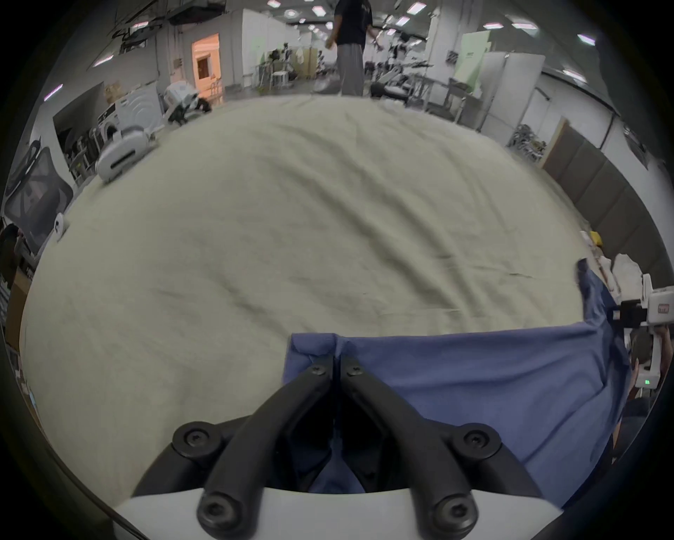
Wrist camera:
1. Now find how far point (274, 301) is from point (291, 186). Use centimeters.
About 13.8 cm
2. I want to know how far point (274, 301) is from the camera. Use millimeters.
About 137 mm
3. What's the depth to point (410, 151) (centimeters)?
About 30.6 cm
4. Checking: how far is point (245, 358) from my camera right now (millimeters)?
About 114 mm
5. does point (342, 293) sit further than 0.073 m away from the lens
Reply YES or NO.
YES
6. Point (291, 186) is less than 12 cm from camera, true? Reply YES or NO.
NO
